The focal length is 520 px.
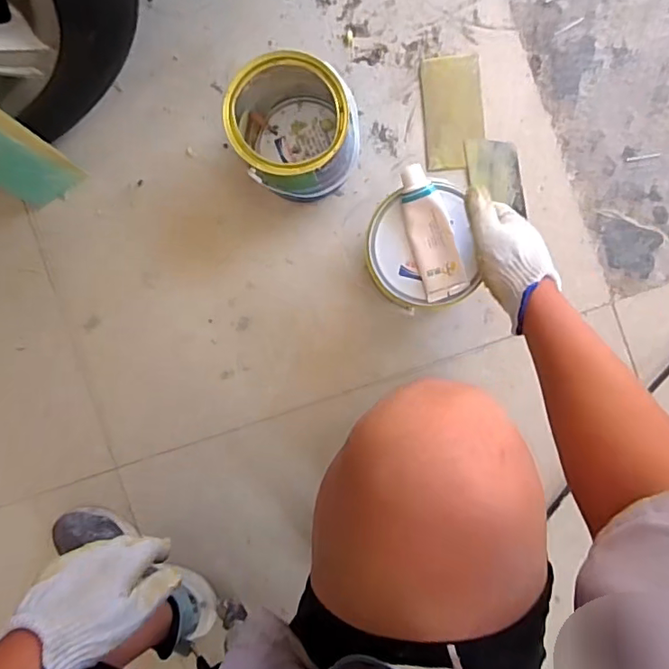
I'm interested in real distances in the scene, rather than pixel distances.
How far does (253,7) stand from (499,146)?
428 millimetres

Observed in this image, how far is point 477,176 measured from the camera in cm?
76.2

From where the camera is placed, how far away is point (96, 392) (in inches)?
32.47

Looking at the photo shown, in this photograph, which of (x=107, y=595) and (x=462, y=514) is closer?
(x=462, y=514)

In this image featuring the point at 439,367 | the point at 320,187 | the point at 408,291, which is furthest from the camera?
the point at 439,367

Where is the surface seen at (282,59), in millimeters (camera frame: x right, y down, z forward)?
(-63, -335, 632)

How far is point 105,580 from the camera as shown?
0.469 meters

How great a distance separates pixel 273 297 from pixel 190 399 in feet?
0.682

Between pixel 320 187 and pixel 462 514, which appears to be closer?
pixel 462 514

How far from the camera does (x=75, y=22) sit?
2.008 feet

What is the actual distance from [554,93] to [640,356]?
1.318 feet

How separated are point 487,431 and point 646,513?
0.375 feet

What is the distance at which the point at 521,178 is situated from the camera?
2.498 ft

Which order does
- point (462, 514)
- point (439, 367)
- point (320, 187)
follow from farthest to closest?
1. point (439, 367)
2. point (320, 187)
3. point (462, 514)

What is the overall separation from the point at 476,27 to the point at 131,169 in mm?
563

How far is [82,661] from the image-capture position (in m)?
0.427

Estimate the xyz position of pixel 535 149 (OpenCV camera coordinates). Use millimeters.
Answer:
(292, -269, 754)

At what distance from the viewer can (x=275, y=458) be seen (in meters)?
0.852

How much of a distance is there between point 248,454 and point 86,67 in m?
0.600

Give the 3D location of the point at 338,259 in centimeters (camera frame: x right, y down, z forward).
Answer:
(0.6, -11.7, 80.8)

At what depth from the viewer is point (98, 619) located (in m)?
0.443

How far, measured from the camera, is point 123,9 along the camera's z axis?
0.628 m
